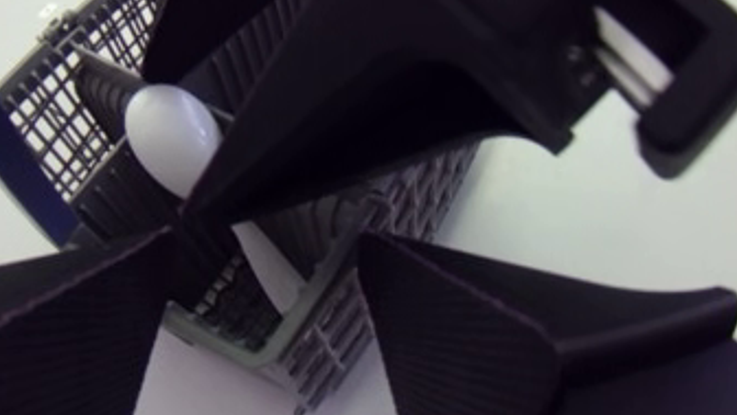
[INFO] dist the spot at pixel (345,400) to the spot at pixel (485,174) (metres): 0.134
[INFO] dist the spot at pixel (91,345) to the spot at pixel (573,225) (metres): 0.234
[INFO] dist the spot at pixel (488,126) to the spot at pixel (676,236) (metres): 0.208
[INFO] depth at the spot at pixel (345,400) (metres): 0.210
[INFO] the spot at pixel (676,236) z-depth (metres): 0.238
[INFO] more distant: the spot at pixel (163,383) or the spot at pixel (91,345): spot at pixel (163,383)
